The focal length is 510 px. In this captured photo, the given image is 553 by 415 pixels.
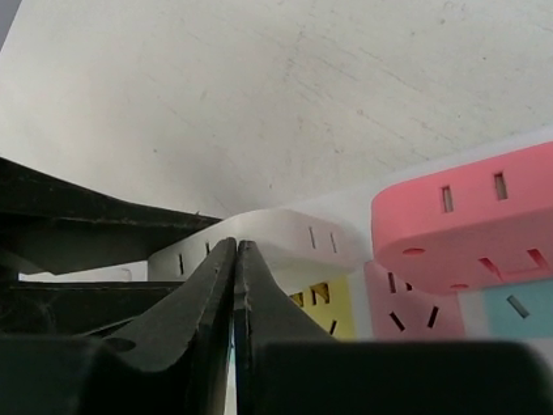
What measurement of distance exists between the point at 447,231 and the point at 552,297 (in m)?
0.06

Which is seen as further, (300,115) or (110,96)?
(110,96)

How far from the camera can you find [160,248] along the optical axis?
17.4 cm

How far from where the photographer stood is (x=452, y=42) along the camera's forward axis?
22.6 centimetres

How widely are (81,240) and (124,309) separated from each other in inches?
1.04

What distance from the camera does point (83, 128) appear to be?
0.40 m

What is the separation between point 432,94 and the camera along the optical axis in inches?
8.99

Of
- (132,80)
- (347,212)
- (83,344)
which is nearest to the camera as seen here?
(83,344)

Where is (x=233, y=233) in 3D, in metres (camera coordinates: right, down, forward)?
(-0.013, 0.008, 0.158)

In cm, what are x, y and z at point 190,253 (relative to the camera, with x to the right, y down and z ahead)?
(-2.8, 1.5, 16.7)

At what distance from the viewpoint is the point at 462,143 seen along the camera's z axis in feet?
0.71

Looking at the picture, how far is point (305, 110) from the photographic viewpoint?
0.27 metres

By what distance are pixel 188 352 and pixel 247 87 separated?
24.4cm

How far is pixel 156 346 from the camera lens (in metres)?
0.07

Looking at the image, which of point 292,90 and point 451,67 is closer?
point 451,67

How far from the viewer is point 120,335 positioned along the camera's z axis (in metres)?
0.08

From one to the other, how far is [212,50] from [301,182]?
117 millimetres

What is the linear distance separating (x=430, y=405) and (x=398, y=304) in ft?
0.54

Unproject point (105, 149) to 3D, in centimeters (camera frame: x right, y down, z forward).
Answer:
(-12.8, -4.3, 37.7)

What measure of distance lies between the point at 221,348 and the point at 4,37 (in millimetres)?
614

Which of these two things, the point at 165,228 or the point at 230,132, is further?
the point at 230,132

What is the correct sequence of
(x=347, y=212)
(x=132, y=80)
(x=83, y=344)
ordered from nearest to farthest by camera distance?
(x=83, y=344)
(x=347, y=212)
(x=132, y=80)

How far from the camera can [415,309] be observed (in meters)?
0.19
